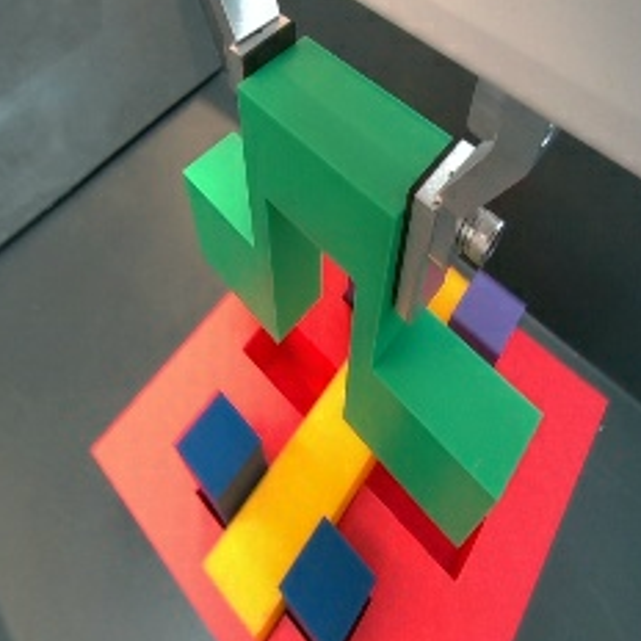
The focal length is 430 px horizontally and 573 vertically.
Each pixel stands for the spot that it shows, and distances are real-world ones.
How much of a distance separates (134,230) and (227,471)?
26.4 cm

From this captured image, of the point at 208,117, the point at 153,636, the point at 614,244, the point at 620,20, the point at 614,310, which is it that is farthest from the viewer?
the point at 208,117

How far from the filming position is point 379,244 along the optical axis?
11.6 centimetres

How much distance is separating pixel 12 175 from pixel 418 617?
432mm

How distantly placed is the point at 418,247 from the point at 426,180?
14mm

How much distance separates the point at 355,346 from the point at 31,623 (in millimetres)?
265

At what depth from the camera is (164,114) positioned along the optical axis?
46.5cm

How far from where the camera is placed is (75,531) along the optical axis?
0.960 ft

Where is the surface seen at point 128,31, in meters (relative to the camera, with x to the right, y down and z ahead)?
(-0.199, -0.225, 0.437)

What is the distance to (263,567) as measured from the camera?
209mm

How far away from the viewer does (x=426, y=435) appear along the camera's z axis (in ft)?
0.478

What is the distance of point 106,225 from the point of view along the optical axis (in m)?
0.401

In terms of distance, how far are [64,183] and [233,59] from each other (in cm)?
35.7

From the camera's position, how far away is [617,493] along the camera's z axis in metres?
0.304

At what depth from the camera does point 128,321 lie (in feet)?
1.178

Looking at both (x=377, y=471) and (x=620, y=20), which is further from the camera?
(x=377, y=471)

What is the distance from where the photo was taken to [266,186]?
14.8cm

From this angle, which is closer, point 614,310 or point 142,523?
point 142,523

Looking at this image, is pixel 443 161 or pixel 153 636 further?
pixel 153 636

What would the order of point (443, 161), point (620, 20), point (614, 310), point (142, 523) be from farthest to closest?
point (614, 310) → point (142, 523) → point (443, 161) → point (620, 20)

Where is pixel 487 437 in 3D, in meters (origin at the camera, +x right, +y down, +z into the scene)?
(0.055, 0.029, 0.142)

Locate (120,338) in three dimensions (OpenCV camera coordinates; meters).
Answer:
(-0.165, 0.011, 0.352)
